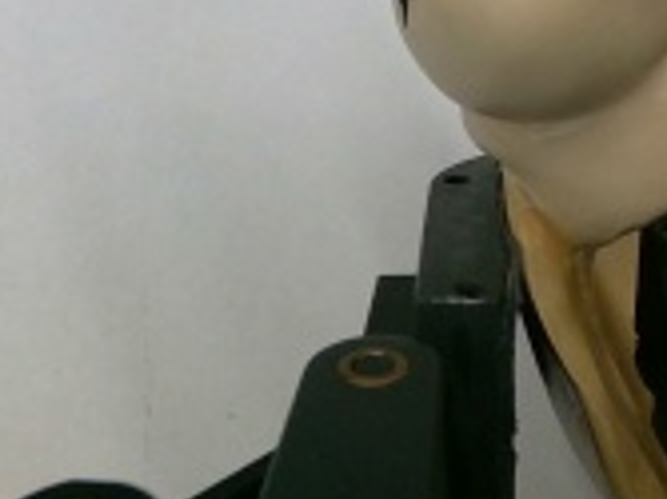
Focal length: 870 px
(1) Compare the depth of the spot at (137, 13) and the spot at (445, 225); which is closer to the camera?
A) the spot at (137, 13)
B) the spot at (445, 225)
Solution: B
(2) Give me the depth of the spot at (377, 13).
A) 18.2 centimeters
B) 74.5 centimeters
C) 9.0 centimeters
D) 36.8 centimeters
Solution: A
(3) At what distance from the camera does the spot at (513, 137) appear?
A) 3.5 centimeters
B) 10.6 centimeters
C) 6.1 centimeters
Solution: C
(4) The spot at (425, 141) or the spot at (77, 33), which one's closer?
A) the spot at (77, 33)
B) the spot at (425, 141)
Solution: B
